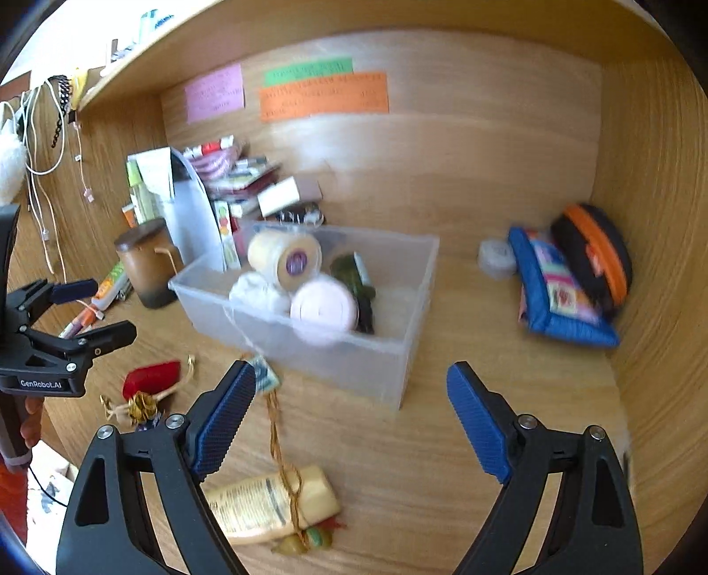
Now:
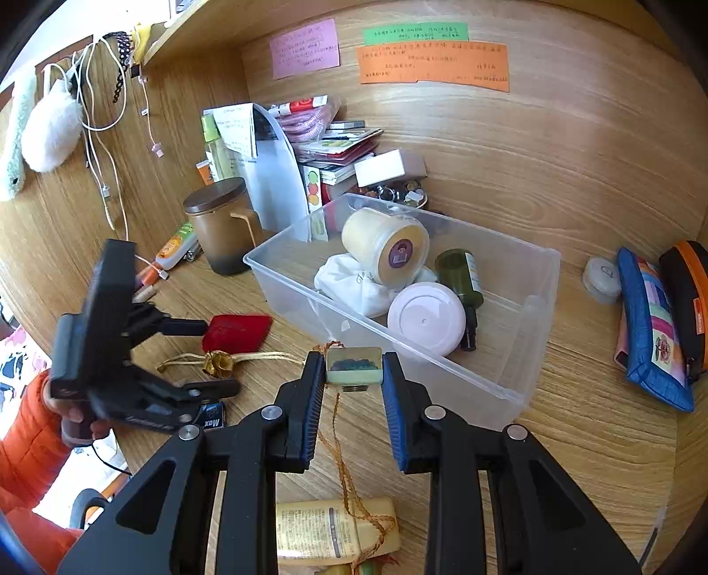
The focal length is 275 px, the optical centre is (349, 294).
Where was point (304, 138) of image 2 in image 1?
[213, 177]
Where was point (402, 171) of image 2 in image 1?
[297, 195]
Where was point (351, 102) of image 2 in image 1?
[253, 140]
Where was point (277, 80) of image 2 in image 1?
[191, 124]
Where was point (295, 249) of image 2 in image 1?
[213, 278]
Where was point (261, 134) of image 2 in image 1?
[177, 176]
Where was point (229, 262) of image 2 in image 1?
[157, 294]
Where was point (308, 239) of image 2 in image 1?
[223, 268]
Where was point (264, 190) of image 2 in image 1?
[182, 228]
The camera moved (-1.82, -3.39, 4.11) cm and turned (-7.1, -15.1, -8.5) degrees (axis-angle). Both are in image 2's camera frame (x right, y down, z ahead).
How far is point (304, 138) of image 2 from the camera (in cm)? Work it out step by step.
Match in image 1: (213, 177)
Lens distortion: too large to triangulate
Depth by eye ≈ 32.3 cm
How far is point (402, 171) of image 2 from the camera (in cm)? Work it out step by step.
Match in image 1: (297, 195)
Lens distortion: too large to triangulate
Depth by eye ≈ 30.4 cm
